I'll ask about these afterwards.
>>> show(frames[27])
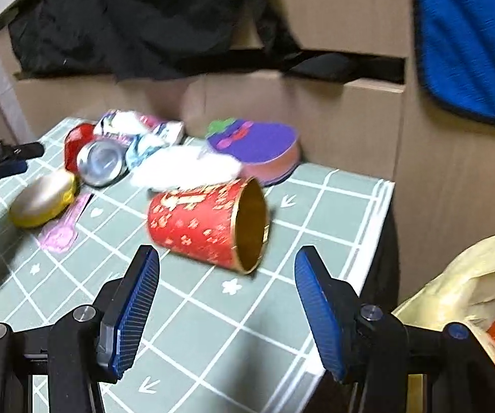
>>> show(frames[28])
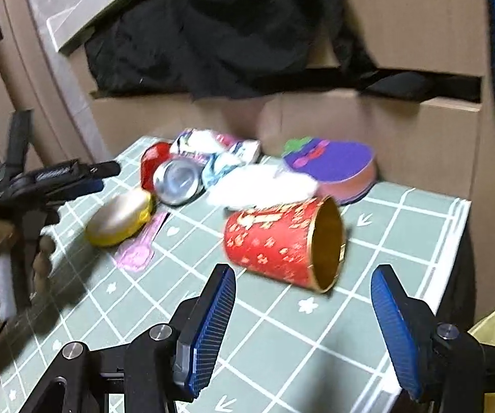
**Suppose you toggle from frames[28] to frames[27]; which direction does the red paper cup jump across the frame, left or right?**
left

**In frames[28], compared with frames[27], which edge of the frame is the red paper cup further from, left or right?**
left

